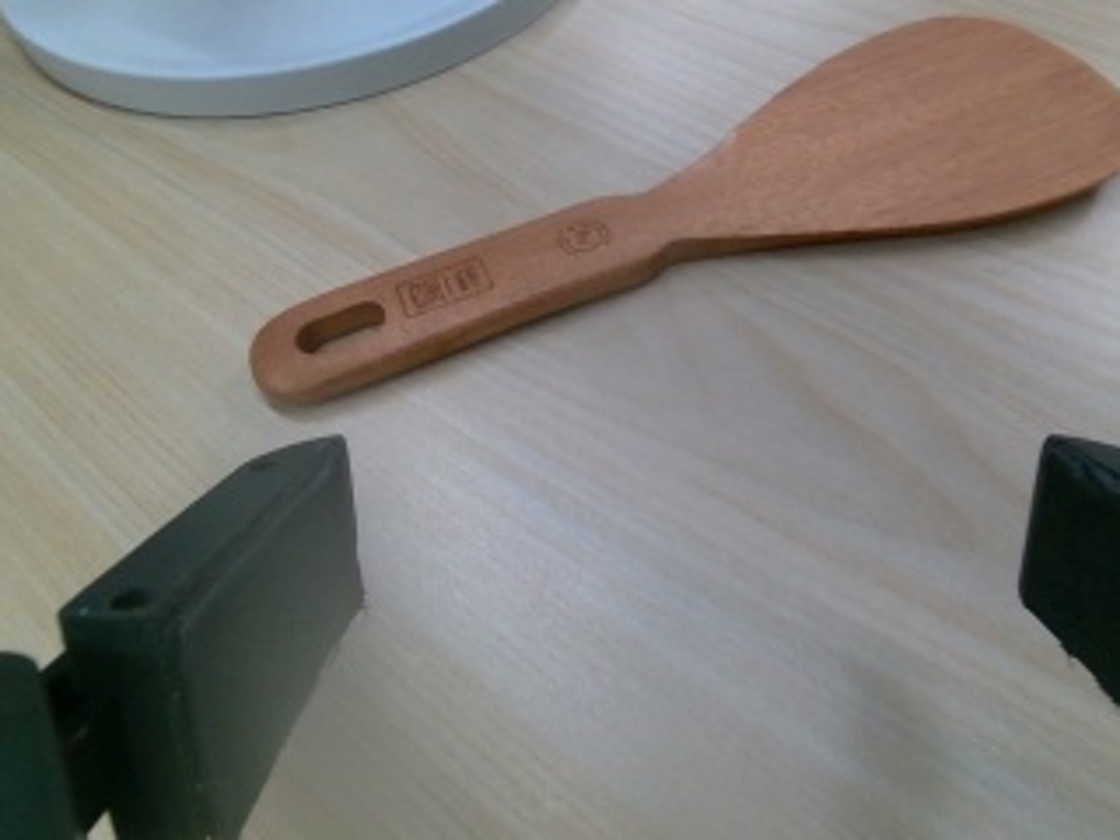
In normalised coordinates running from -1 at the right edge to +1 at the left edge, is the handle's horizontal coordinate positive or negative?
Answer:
positive
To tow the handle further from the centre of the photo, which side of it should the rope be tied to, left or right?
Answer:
left
